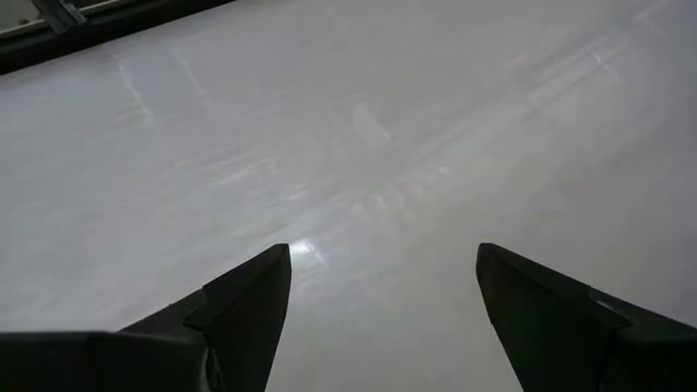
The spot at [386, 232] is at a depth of 11 inches.
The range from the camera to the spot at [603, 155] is 13 inches.
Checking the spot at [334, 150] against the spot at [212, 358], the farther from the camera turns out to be the spot at [334, 150].
